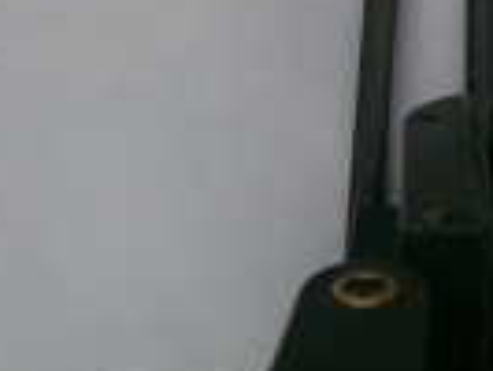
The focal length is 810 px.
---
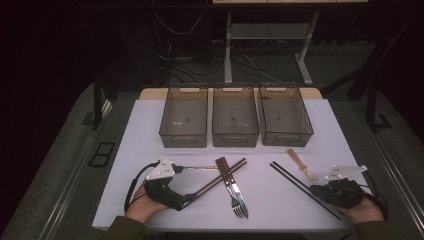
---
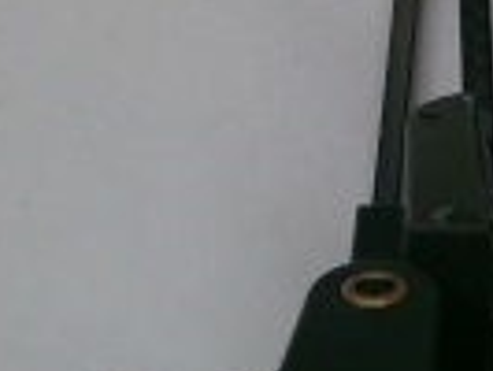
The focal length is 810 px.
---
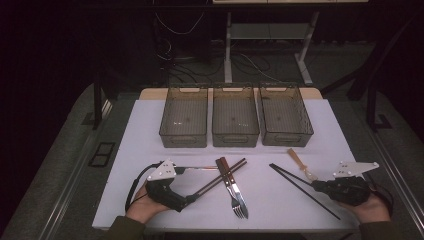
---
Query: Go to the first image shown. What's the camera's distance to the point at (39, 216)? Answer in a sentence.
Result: Its depth is about 12.3cm.
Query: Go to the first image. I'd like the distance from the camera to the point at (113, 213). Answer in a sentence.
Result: It's about 12.1cm away.
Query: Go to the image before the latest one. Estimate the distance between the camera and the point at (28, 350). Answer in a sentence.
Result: It's roughly 15.1cm from the lens.
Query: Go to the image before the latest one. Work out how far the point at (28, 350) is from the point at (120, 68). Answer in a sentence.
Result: It comes to 5.5cm.
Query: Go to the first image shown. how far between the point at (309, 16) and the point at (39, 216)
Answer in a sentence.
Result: My estimate is 4.9cm.
